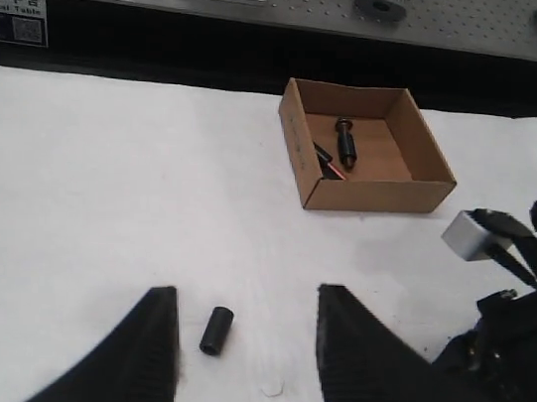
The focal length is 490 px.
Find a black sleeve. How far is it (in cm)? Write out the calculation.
Position in the image: (216, 330)
Opposite edges: (208, 354), (226, 308)
Span in pixels = sqrt((226 - 208)^2 + (354 - 308)^2) = 49 px
True span ≈ 3.7 cm
Distance from the camera = focal length * true span / span in pixels = 490 * 3.7 / 49 = 37.0 cm
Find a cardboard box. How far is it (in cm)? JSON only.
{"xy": [365, 184], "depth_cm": 47.3}
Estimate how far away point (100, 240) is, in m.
0.42
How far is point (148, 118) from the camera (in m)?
0.53
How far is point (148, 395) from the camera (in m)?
0.09
